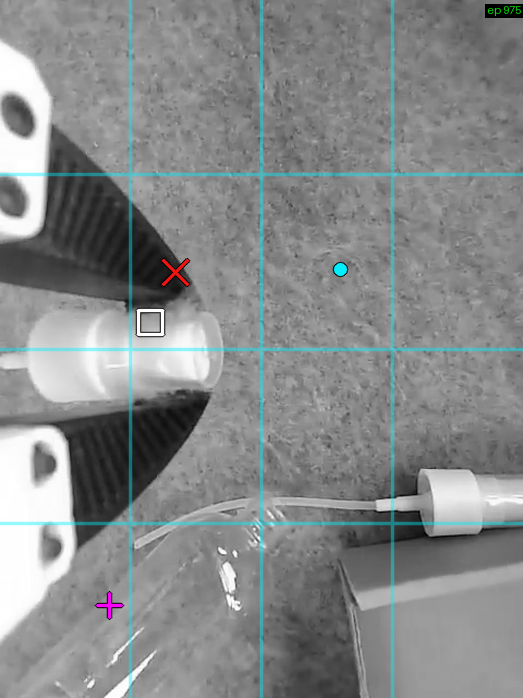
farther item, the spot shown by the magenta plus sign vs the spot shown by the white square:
the spot shown by the magenta plus sign
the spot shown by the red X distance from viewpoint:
12.1 cm
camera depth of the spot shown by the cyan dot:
19.5 cm
